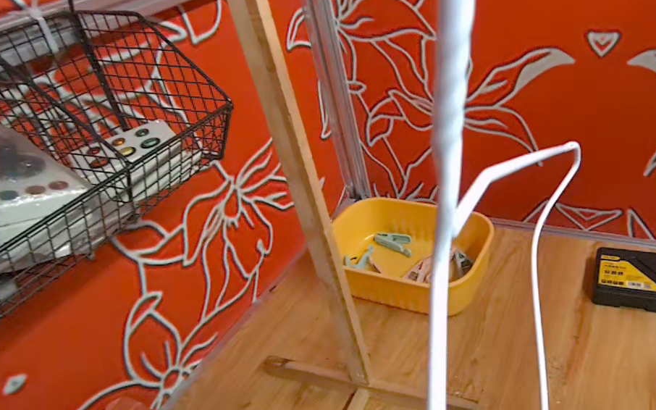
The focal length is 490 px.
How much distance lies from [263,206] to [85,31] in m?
0.331

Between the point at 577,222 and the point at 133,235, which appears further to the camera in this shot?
the point at 577,222

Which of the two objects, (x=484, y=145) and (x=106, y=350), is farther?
(x=484, y=145)

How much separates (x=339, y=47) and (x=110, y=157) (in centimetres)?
48.5

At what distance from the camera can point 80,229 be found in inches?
15.81

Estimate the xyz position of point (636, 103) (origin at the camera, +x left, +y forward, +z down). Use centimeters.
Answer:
(-43.4, 62.5, -13.8)

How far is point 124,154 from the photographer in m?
0.477

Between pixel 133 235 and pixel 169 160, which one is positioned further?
pixel 133 235

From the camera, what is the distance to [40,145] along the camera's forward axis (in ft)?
1.698

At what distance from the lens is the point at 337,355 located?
24.74 inches

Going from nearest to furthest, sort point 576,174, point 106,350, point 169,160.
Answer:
point 169,160
point 106,350
point 576,174

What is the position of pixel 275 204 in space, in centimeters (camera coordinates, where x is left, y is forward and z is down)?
(7.4, 81.9, 0.2)

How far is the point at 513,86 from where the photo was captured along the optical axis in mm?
720

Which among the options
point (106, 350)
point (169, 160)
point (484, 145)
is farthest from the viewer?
point (484, 145)

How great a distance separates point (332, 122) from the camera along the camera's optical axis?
91.2 cm

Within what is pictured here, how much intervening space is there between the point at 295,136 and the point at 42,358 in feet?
1.186

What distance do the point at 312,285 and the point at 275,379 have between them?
168 millimetres

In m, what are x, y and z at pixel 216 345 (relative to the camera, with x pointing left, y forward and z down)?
(0.150, 0.734, 0.189)

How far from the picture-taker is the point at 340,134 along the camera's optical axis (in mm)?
923

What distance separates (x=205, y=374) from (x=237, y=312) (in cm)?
12.0

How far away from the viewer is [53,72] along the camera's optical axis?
53.1 centimetres

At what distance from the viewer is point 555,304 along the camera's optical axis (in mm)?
594
